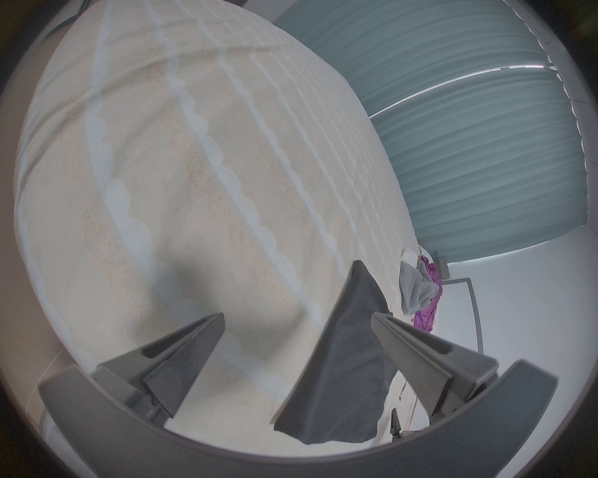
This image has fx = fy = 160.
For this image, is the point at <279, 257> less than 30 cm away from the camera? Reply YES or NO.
YES
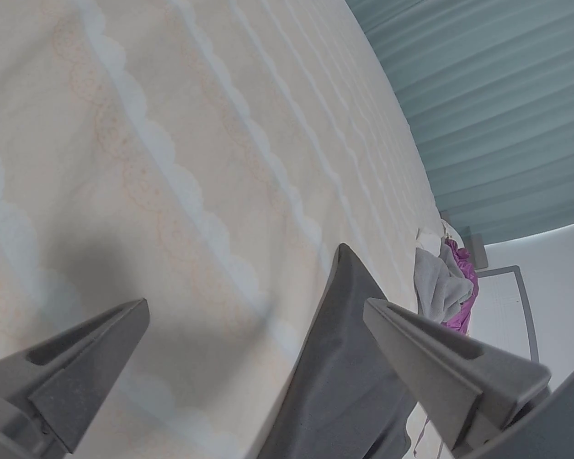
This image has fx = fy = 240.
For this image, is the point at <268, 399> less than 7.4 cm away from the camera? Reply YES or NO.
NO
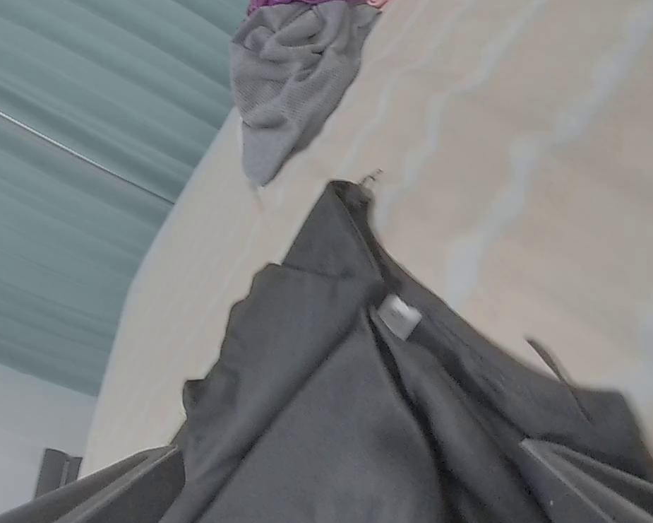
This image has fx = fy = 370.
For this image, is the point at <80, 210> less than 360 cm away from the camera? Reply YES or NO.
YES
